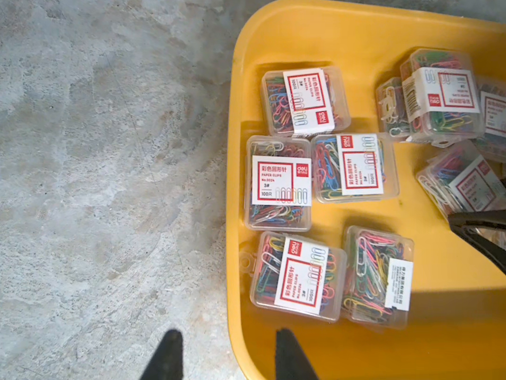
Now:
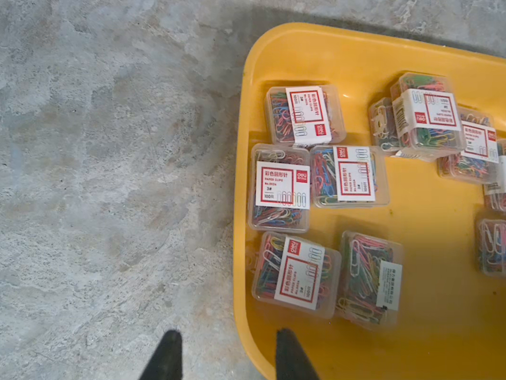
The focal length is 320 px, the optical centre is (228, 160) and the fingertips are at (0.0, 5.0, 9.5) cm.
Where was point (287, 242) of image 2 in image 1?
[287, 242]
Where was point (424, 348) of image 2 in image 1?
[436, 348]
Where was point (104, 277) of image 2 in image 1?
[92, 285]
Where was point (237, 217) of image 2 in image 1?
[230, 217]
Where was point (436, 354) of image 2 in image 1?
[450, 356]
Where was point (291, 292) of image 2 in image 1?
[292, 296]
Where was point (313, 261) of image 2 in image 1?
[316, 262]
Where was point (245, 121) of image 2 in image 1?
[236, 112]
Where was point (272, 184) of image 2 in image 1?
[269, 180]
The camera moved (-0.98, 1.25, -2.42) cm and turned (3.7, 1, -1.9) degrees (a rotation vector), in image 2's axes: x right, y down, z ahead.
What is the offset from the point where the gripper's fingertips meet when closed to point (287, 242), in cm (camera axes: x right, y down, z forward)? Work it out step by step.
Same point in image 1: (287, 242)
Lens distortion: small
Without the rotation = (287, 242) rotated by (-3.7, -1, 1.9) degrees = (279, 266)
Disparity in y = 266 − 242 = 24 px
Pixels from centre = 266 − 160 = 106 px
Depth = (focal length × move down − pixels from centre × move ahead) ÷ disparity = (320 × 1.25 − 106 × (-2.42)) ÷ 24 = (400 − (-256.52)) ÷ 24 = 656.52 ÷ 24 = 27.4 cm
Right of the camera ≈ 5.1 cm
Down from the camera ≈ 6.6 cm
From the fingertips = (right, down, depth) − fingertips = (5.1, 6.6, 27.4) − (0.0, 5.0, 9.5) = (5.1, 1.6, 17.9) cm
Between the fingers? no
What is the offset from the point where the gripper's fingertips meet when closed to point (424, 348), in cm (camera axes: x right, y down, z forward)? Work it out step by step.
Same point in image 1: (436, 348)
Lens distortion: small
Without the rotation = (436, 348) rotated by (-3.7, -1, 1.9) degrees = (430, 382)
Disparity in y = 382 − 348 = 34 px
Pixels from centre = 382 − 160 = 222 px
Depth = (focal length × move down − pixels from centre × move ahead) ÷ disparity = (320 × 1.25 − 222 × (-2.42)) ÷ 34 = (400 − (-537.24)) ÷ 34 = 937.24 ÷ 34 = 27.6 cm
Right of the camera ≈ 17.0 cm
Down from the camera ≈ 15.2 cm
From the fingertips = (right, down, depth) − fingertips = (17.0, 15.2, 27.6) − (0.0, 5.0, 9.5) = (17.0, 10.2, 18.1) cm
Between the fingers? no
